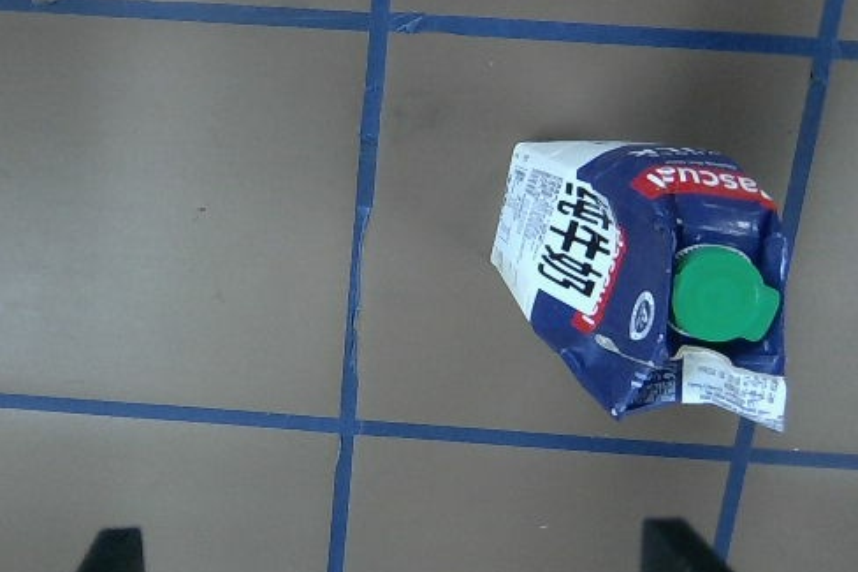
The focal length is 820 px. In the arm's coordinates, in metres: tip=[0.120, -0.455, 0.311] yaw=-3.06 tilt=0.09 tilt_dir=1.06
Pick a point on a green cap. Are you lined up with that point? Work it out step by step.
Green cap: at (723, 303)
Where the gripper would land: (376, 246)
Offset right in the picture ≈ 0.113 m
Offset up in the picture ≈ 0.016 m, after correcting for the viewing angle (in raw pixels, the point is below the landing spot)
Picture right, in the arm's axes = (cos(yaw), sin(yaw)) = (cos(-3.06), sin(-3.06)) = (-0.997, -0.082)
Picture up, in the arm's axes = (-sin(yaw), cos(yaw)) = (0.082, -0.997)
Move = offset right · picture right + offset up · picture up = 0.113 · (-0.997, -0.082) + 0.016 · (0.082, -0.997) = (-0.111, -0.025) m
New position = tip + move = (0.120, -0.455) + (-0.111, -0.025) = (0.009, -0.480) m
Distance to move = √((-0.111)² + (-0.025)²) = 0.114 m
Lined up (within 0.02 m)? 0.114 ≥ 0.02, so no
